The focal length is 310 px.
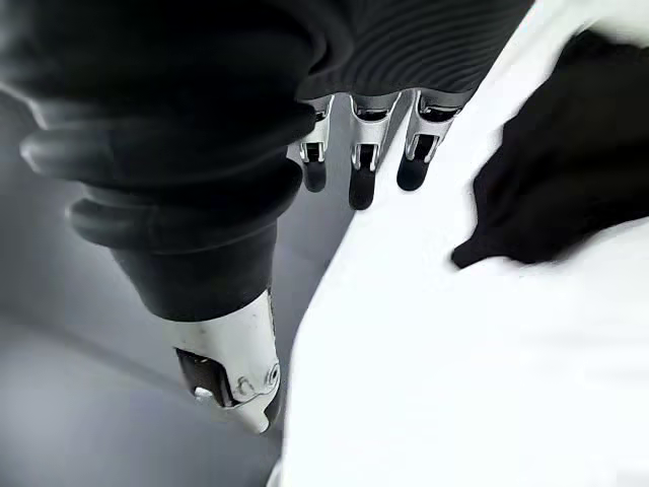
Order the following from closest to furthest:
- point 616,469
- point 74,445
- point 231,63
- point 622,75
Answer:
1. point 231,63
2. point 616,469
3. point 622,75
4. point 74,445

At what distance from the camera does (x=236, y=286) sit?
0.211ft

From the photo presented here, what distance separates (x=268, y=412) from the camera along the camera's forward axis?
0.08m

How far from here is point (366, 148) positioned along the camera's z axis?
172 mm

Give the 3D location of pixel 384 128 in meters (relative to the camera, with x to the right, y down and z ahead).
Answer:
(0.036, -0.068, 0.165)

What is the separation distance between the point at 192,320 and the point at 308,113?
0.05 metres

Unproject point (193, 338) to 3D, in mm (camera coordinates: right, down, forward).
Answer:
(-28, 19, 69)

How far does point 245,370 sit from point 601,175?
0.23 meters

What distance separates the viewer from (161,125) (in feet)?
0.15

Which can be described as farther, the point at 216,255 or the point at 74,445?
the point at 74,445

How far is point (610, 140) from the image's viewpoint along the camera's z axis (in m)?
0.19

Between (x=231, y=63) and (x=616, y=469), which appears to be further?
(x=616, y=469)

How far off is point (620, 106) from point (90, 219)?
0.929ft

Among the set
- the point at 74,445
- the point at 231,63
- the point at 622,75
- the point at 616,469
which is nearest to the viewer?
the point at 231,63

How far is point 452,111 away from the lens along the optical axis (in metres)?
0.13

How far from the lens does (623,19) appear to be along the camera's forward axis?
0.24 m

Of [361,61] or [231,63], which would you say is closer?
[231,63]

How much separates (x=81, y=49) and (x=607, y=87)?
288mm

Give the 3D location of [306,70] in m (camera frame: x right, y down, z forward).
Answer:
(-0.002, -0.034, 0.056)

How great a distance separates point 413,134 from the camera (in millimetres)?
149

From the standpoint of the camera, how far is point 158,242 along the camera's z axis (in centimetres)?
5.3

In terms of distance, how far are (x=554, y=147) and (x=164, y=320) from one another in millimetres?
267

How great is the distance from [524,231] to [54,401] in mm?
1334
